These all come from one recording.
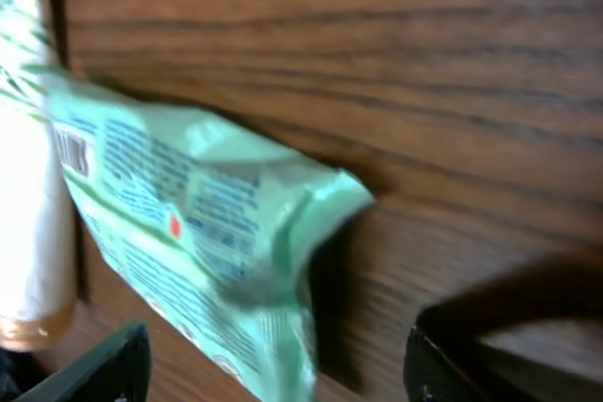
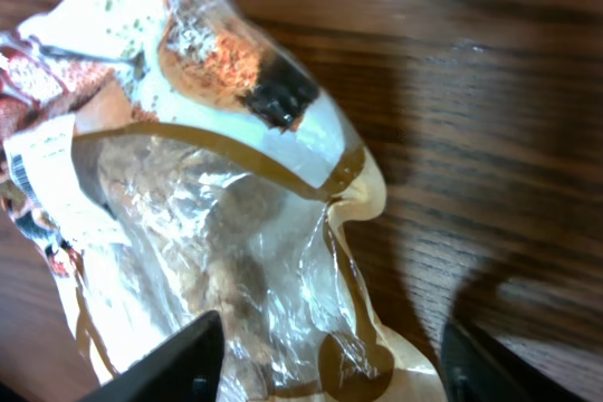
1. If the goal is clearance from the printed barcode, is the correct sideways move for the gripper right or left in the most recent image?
Right
